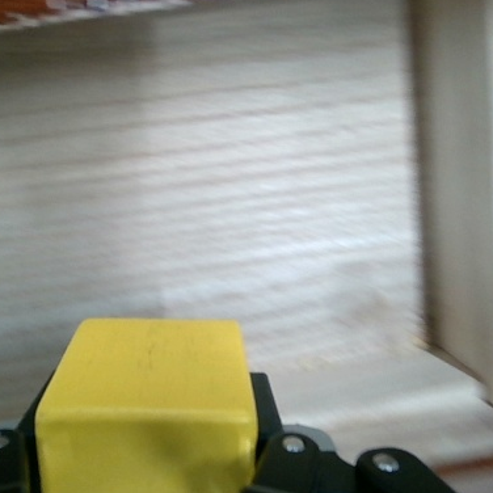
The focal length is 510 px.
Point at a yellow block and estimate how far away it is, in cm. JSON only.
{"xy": [147, 413], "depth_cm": 11.4}
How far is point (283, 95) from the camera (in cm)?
23.6
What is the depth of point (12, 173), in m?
0.229
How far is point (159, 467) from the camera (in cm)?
11.5
